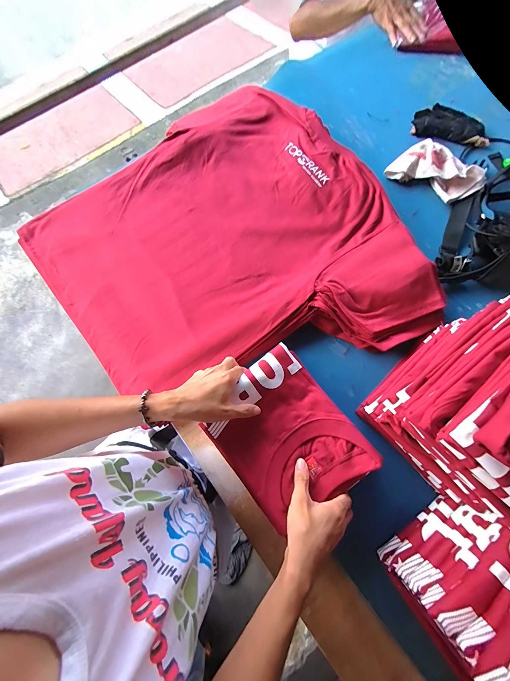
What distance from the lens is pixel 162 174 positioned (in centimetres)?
58.7

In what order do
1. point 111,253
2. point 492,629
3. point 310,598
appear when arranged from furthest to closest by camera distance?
point 111,253
point 310,598
point 492,629

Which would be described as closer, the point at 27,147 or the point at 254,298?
the point at 254,298

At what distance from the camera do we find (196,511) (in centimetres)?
36.5

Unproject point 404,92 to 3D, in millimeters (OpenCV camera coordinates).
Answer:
(392, -653, 692)

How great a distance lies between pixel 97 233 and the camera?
543mm

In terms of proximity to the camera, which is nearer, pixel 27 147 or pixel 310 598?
pixel 310 598

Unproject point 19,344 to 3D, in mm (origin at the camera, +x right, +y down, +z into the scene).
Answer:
(-1221, 23, 1365)

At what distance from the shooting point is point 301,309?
1.628ft

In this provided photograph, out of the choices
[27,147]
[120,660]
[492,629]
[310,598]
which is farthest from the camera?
[27,147]

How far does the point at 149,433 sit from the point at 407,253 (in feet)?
1.980

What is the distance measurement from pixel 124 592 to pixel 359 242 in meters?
0.604

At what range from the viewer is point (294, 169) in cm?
57.5

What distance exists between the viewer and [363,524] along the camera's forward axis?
0.450m

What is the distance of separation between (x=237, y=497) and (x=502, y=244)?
714 mm

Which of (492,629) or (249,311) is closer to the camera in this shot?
(492,629)

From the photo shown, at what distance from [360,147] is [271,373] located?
614mm

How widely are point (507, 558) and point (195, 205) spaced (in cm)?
74.5

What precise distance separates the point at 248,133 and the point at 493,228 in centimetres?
56.1

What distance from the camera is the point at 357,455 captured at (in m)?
0.395

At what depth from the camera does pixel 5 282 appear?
58.36 inches

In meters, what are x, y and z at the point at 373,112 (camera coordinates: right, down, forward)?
(0.304, -0.585, 0.676)

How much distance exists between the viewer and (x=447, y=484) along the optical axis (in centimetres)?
39.4
